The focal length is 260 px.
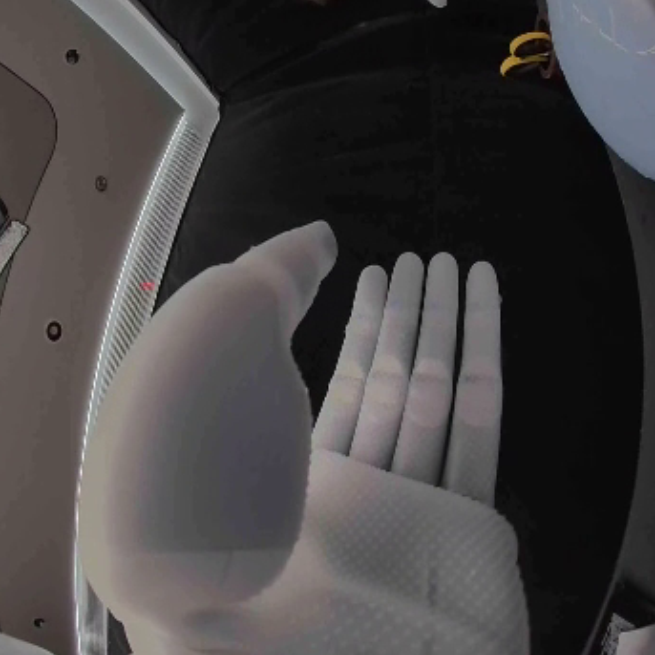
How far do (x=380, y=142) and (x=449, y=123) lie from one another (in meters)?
0.235

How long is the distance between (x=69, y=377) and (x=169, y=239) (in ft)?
2.774

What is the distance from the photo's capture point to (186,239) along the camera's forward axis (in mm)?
1271

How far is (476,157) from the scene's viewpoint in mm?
624

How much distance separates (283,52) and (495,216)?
4.084 feet

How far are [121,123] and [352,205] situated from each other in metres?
1.275

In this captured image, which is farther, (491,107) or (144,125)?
(144,125)

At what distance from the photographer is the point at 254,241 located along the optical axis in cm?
97.2

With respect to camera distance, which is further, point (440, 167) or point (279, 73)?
point (279, 73)

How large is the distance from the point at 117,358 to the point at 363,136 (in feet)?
4.701

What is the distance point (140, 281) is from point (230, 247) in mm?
635

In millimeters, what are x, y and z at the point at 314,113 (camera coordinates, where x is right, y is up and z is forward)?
(-38, 741, 976)

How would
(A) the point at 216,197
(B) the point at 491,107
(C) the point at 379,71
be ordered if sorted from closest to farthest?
(B) the point at 491,107, (C) the point at 379,71, (A) the point at 216,197

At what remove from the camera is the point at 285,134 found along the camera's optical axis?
3.401 feet

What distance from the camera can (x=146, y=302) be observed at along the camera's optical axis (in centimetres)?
122.3

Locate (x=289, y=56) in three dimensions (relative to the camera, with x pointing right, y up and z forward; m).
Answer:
(-0.164, 1.165, 1.084)

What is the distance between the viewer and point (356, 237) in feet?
2.515

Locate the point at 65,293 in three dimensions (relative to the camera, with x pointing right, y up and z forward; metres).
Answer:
(-1.228, 0.138, 0.812)

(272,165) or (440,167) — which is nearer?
(440,167)

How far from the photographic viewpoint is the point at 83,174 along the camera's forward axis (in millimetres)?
796

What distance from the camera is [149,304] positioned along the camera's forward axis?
48.93 inches

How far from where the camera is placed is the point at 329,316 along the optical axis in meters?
0.754

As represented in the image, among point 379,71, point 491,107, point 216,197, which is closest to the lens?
point 491,107
